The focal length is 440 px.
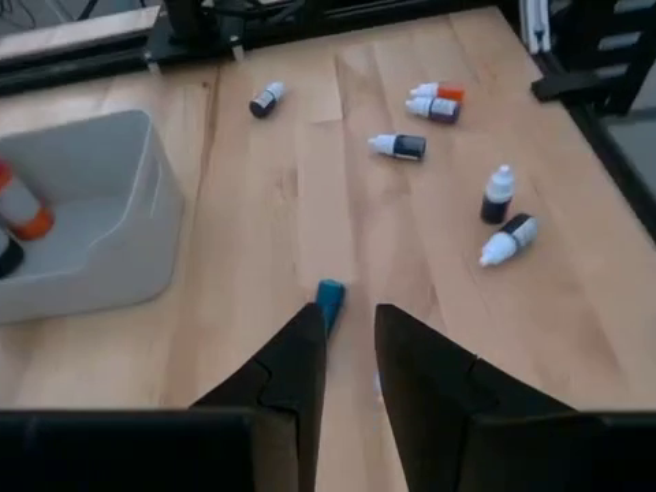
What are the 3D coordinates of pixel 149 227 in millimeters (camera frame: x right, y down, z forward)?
(-125, -13, 305)

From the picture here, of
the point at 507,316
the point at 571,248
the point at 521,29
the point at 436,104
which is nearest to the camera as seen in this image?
the point at 507,316

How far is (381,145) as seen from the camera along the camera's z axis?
386mm

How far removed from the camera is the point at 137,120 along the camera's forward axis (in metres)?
0.352

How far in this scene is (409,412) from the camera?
3.16 inches

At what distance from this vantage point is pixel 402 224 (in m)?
0.344

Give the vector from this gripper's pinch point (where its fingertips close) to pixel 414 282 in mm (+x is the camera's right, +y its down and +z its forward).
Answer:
(54, 5, 202)

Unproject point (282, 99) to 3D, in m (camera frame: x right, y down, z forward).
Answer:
(-0.049, -0.156, 0.471)

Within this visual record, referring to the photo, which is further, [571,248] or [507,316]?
[571,248]

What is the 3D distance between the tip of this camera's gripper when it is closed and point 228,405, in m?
0.054

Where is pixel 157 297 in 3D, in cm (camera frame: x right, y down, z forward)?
(-13.0, 3.9, 33.3)

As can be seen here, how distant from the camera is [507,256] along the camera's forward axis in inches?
11.98

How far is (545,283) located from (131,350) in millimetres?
288

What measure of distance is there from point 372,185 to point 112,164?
227 mm

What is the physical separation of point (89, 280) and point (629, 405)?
33.8cm

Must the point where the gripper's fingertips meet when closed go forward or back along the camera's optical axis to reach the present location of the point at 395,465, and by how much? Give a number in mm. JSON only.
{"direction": "forward", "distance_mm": 133}

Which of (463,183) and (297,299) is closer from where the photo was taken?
(297,299)

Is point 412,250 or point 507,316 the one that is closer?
point 507,316

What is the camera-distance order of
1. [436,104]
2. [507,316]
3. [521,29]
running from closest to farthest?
[507,316]
[436,104]
[521,29]

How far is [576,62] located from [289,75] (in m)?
0.375

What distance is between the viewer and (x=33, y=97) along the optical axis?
0.554m

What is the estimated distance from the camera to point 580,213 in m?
0.329

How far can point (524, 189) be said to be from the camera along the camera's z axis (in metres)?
0.350

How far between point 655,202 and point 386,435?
25.6 centimetres

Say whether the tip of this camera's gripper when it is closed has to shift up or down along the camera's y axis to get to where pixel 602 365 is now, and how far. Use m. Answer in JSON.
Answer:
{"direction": "down", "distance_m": 0.050}

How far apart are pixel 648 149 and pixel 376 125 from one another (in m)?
1.398

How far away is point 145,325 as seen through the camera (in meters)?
0.319
